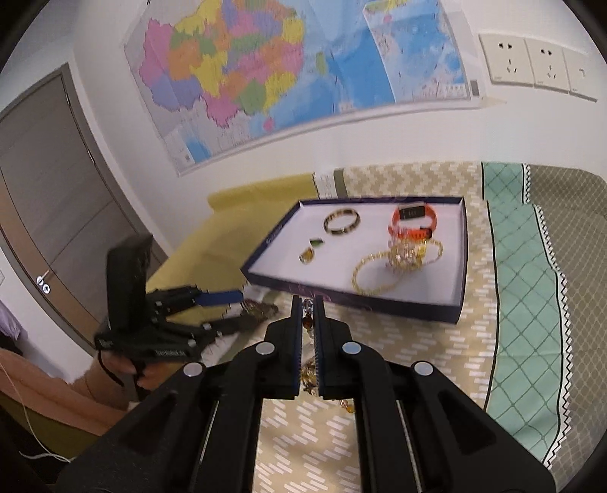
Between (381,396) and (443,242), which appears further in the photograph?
(443,242)

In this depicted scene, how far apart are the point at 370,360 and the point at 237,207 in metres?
0.641

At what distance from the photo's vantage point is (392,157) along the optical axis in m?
0.395

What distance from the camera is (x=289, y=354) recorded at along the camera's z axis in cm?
7.9

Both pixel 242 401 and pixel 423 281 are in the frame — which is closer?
pixel 242 401

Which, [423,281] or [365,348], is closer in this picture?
[365,348]

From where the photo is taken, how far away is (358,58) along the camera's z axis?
292mm

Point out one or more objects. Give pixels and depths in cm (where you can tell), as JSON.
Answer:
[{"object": "teal cloth", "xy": [523, 284]}, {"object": "dark blue jewelry tray", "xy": [456, 273], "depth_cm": 22.5}]

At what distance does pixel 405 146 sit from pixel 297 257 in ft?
0.901

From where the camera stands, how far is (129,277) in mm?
155

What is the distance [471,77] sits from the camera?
0.725 ft

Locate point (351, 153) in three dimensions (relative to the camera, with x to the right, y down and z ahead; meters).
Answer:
(0.090, -0.180, 0.432)

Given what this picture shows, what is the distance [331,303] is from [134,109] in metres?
1.022

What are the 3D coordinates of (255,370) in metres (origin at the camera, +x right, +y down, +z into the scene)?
(-0.016, 0.041, 0.066)

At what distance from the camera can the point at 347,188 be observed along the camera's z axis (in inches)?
18.06

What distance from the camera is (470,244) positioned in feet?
0.807

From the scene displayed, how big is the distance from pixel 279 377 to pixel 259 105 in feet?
1.708

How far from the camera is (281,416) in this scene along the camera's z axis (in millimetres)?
181
